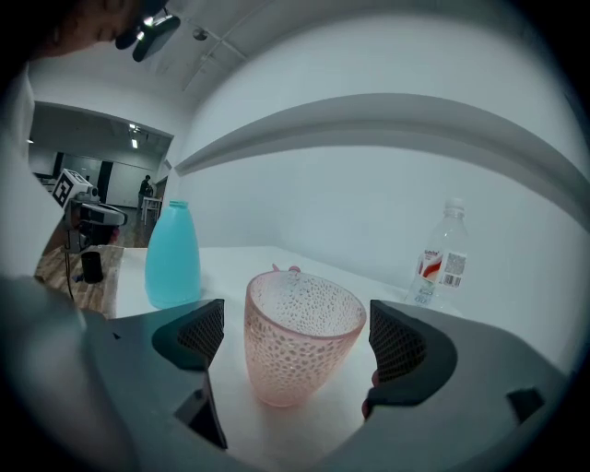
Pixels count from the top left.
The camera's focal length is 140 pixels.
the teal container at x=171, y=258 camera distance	14 cm
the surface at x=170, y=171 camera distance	220 cm
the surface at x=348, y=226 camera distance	58 cm
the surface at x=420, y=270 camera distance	16 cm
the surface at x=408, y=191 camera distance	44 cm
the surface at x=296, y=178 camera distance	73 cm
